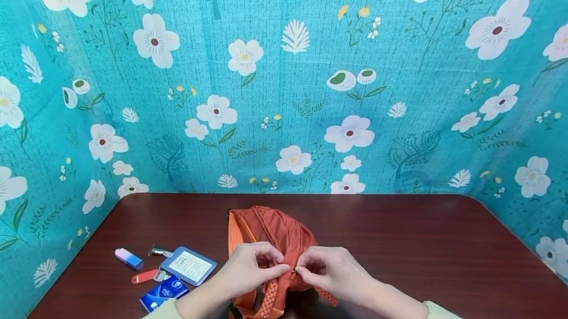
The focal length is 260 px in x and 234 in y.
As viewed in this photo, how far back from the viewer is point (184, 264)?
53.3 cm

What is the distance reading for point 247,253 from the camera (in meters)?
0.390

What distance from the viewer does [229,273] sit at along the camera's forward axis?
37.5cm

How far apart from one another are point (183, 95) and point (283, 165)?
315 mm

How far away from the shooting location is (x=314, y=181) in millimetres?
755

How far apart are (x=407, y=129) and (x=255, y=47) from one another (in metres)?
0.409

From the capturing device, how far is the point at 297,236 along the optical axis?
47.3 cm

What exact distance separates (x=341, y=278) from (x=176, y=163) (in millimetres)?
520

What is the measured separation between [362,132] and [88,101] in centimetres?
65.0

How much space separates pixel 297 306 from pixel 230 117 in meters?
0.450

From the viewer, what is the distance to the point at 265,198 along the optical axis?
79.4 cm

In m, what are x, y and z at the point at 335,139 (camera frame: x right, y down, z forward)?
(0.126, -0.055, 0.684)

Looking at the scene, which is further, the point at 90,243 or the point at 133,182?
the point at 133,182

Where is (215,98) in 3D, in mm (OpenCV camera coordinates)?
(-152, -149, 573)

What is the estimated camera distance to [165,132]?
2.054 ft

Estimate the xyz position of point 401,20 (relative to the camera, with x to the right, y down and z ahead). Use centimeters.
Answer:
(20.8, -27.6, 51.4)

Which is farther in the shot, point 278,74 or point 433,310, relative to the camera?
point 278,74

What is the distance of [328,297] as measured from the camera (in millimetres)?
409

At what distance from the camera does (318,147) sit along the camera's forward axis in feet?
2.283

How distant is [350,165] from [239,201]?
337 millimetres

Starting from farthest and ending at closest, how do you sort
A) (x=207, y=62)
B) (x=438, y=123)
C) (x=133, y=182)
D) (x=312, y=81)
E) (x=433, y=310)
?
(x=133, y=182) → (x=438, y=123) → (x=312, y=81) → (x=207, y=62) → (x=433, y=310)

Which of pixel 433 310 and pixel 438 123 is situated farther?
pixel 438 123

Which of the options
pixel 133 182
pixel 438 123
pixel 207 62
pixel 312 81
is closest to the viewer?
pixel 207 62
